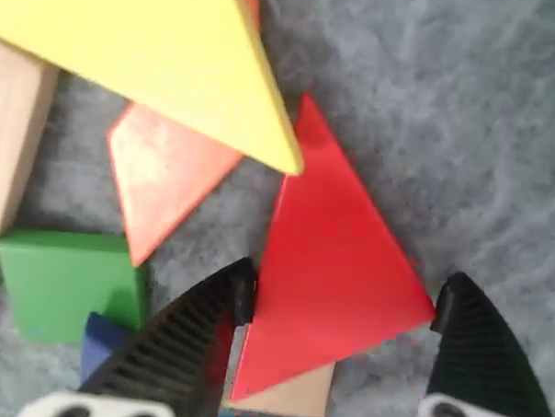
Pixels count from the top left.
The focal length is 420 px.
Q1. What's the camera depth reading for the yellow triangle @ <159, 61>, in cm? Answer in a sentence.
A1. The camera is 7.6 cm from the yellow triangle @ <159, 61>.

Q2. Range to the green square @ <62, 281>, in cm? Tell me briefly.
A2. 11.4 cm, roughly.

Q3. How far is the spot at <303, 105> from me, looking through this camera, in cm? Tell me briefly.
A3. Close to 9.2 cm.

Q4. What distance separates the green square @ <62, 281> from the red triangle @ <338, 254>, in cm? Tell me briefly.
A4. Around 7.5 cm, point to point.

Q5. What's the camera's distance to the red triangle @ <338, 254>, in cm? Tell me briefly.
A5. Roughly 10.7 cm.

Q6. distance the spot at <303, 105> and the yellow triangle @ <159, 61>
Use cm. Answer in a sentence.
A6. I'd say 3.2 cm.

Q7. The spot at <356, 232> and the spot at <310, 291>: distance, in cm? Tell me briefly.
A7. roughly 2.1 cm

